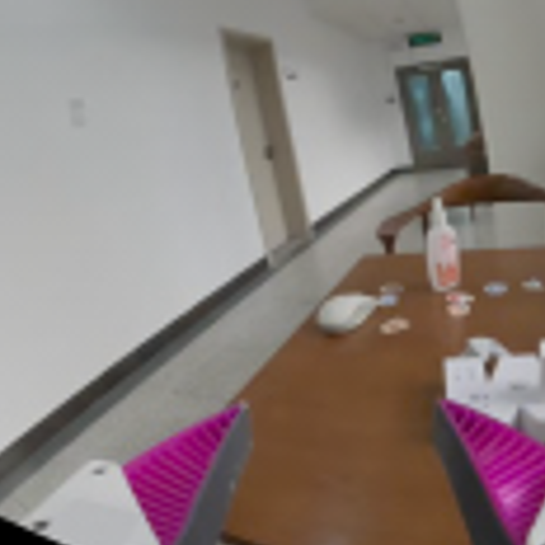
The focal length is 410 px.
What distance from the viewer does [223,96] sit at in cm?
305.7

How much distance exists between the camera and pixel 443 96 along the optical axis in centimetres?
618.8

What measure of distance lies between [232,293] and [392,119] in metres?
5.322

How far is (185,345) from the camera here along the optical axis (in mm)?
2403

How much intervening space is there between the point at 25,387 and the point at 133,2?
239.6 centimetres

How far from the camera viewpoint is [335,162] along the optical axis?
4801 mm

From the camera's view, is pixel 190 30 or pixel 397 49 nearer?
pixel 190 30

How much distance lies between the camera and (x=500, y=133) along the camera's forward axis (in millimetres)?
1494

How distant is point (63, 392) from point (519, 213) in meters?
2.289

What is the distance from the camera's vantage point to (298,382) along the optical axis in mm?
500

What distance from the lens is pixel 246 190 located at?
128.75 inches

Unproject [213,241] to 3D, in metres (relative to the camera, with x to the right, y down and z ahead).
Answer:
(-0.419, -0.212, 2.893)

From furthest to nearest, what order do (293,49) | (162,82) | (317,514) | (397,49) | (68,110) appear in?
(397,49), (293,49), (162,82), (68,110), (317,514)

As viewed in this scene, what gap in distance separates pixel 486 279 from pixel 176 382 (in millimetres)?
1708

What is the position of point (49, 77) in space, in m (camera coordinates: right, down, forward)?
(-1.218, -0.981, 1.741)

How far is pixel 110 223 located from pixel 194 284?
75.8cm

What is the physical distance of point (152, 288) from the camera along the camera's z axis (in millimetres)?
2366

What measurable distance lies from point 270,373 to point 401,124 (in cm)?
718.7

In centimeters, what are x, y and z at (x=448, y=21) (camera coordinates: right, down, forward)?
(279.8, -417.1, 541.6)

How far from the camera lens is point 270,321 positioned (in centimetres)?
247.5

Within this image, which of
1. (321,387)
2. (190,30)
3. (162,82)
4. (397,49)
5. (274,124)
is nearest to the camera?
(321,387)

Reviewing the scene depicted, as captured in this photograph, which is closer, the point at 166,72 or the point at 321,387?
the point at 321,387

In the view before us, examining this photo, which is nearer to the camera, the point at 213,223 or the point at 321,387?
the point at 321,387
